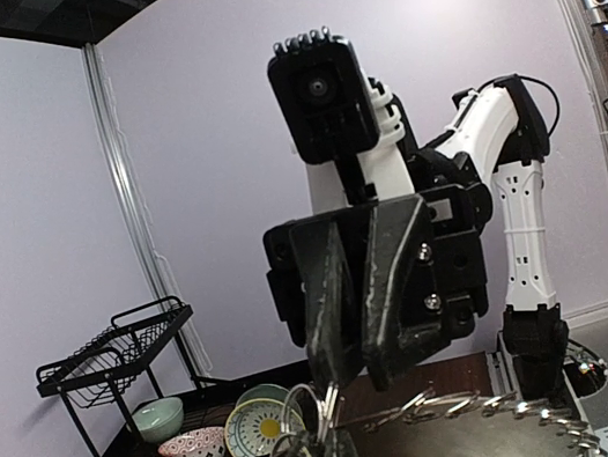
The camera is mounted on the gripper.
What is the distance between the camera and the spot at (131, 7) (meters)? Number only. 2.737
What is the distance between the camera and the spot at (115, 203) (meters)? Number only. 0.877
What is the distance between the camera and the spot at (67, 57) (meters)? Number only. 0.800
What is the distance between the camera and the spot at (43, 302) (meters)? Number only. 0.619
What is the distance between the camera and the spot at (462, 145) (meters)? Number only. 0.335
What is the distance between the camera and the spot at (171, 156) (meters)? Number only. 0.850
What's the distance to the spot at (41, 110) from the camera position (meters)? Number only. 0.705
